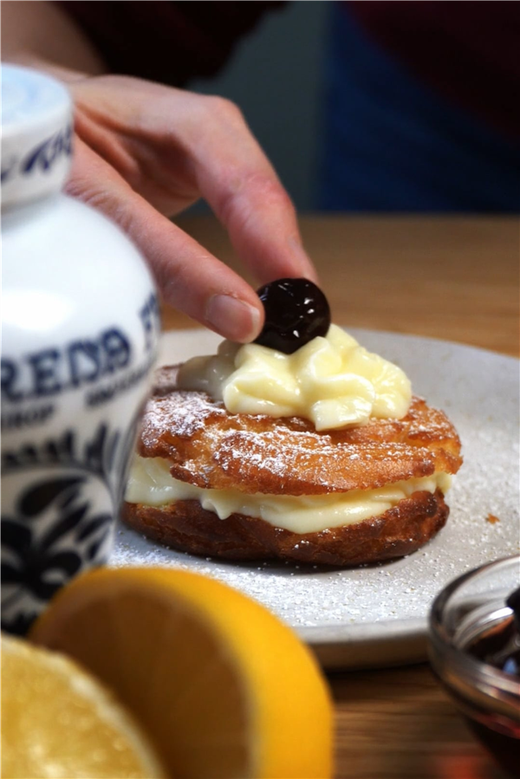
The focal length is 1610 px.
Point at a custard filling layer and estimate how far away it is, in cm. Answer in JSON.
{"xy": [276, 507], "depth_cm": 43.0}
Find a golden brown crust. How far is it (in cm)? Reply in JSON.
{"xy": [289, 544], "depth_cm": 42.4}
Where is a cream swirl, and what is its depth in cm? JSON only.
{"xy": [302, 382], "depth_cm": 44.4}
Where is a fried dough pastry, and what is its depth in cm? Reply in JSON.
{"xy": [292, 473], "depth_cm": 42.2}
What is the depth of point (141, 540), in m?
0.444
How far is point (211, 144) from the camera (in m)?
0.534
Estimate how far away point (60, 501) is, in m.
0.333
